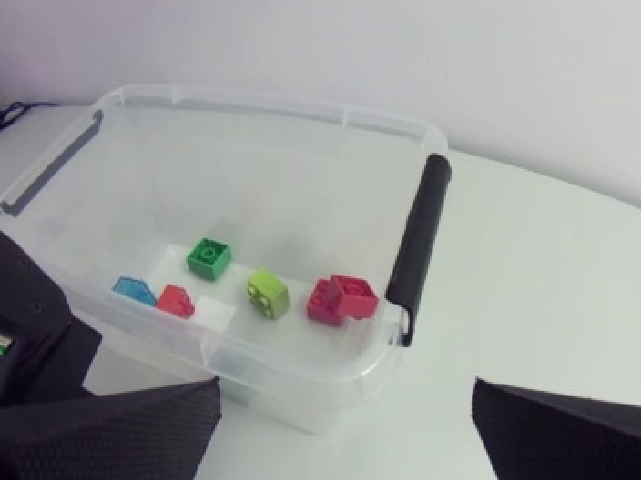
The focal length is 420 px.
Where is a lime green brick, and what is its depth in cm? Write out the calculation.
Pixel: (264, 286)
Edge pixels: (250, 276), (285, 311)
Apparent size = √((285 - 250)² + (311 - 276)²) = 49 px
Real size ≈ 4.3 cm
Distance = focal length · real size / apparent size = 420 · 4.3 / 49 = 36.9 cm
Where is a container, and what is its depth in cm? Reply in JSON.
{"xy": [305, 180], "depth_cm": 29.9}
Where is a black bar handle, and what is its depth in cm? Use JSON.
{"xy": [410, 268], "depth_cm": 18.2}
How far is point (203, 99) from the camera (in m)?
0.28
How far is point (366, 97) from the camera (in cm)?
51.9
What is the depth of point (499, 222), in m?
0.45
